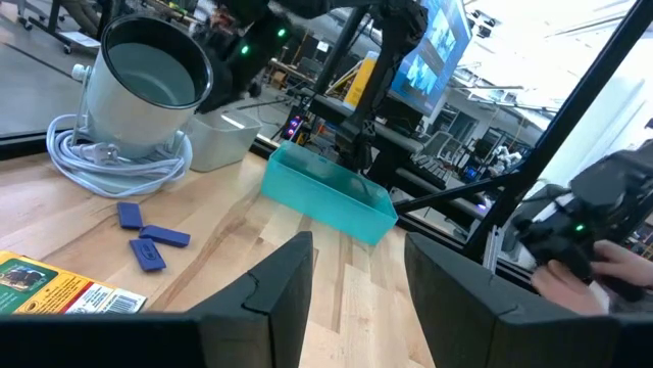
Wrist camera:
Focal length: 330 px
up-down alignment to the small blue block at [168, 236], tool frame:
10.2cm down
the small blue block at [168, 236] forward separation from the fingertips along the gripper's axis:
19.3cm
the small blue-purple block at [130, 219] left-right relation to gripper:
Left
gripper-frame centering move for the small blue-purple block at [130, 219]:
21.1cm to the left, 8.7cm down
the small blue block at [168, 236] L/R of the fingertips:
Left
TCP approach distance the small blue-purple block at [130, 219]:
20.1cm
